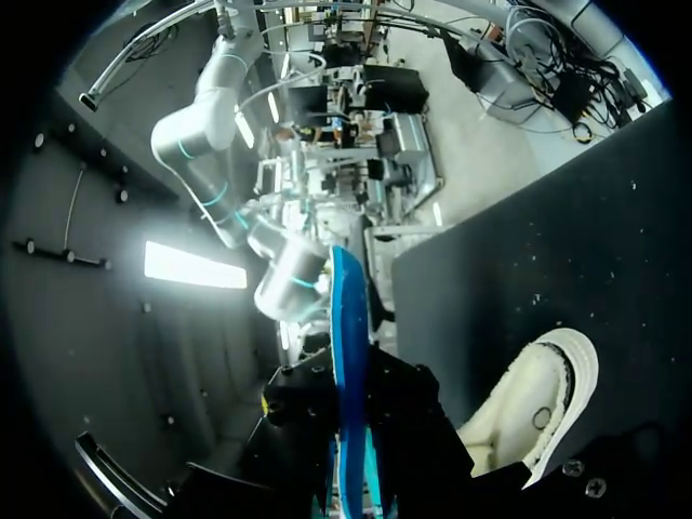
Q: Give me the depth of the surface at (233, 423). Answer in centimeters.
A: About 301.9 centimeters.
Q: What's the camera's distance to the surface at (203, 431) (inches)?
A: The camera is 85.6 inches from the surface at (203, 431).
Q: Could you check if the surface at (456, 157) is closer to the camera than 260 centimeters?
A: yes
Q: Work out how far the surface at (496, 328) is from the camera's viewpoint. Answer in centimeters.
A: I'd estimate 23.0 centimeters.
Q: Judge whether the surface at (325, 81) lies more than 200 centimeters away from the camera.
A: yes
